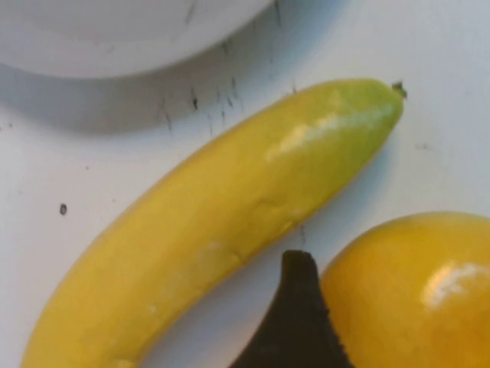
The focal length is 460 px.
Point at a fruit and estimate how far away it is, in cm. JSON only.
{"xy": [249, 185], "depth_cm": 11.8}
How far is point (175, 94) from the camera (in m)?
0.154
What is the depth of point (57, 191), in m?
0.169
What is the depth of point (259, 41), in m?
0.146
